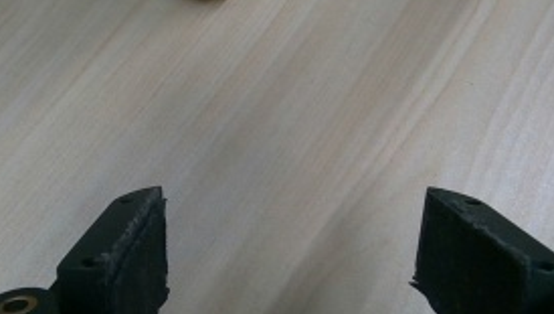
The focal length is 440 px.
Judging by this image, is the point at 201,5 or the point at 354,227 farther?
the point at 201,5

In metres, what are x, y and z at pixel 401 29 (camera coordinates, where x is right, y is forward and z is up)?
(0.045, 0.167, 0.047)

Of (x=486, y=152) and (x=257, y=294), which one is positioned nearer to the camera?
(x=257, y=294)

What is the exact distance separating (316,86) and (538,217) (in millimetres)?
84

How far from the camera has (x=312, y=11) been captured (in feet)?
0.553

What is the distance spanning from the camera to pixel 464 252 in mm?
84

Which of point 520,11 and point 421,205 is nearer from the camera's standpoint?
point 421,205

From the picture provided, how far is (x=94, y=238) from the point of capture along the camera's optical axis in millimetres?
76

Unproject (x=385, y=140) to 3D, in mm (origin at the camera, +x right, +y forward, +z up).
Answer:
(36, 151, 5)

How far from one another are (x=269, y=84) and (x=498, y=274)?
0.102 meters

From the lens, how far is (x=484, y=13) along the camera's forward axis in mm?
172

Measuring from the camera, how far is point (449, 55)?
0.164 metres

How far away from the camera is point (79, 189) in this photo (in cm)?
14.0

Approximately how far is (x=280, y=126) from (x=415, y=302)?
71 mm

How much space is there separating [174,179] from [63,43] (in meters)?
0.068

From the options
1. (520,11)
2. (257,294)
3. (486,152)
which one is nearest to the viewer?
(257,294)

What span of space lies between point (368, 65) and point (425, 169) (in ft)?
0.138

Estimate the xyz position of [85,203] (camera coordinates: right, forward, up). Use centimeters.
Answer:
(-6.2, 13.8, -1.5)

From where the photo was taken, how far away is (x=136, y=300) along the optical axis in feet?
0.257

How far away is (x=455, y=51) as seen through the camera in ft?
0.542

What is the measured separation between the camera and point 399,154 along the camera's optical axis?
0.490 ft

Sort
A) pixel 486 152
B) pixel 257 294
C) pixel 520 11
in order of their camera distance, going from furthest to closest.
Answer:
pixel 520 11
pixel 486 152
pixel 257 294
